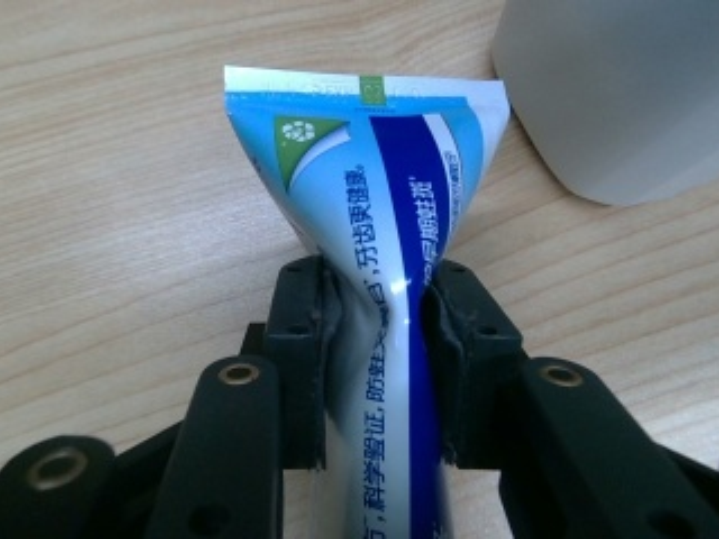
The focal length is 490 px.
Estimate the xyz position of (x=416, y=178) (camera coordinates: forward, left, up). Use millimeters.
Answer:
(85, -10, 16)

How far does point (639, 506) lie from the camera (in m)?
0.050

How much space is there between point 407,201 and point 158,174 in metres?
0.094

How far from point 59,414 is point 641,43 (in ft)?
0.528

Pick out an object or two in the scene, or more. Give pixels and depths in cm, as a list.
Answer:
- toothpaste tube [376,225]: 8.2 cm

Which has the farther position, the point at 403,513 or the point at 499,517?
the point at 499,517

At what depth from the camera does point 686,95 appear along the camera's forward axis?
91 millimetres

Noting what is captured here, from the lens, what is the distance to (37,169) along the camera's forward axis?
5.69 inches

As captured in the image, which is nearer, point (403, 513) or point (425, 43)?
point (403, 513)

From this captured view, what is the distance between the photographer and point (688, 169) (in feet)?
0.368

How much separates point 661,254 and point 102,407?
160 mm

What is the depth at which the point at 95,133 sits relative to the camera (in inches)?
5.81

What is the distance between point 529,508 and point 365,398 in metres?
0.028

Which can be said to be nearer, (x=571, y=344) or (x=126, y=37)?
(x=571, y=344)

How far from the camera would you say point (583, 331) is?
13.5cm

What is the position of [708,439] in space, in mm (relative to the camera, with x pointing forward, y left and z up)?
(129, -88, -43)

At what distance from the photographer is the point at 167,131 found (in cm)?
14.8

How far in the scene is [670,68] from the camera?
3.55 inches
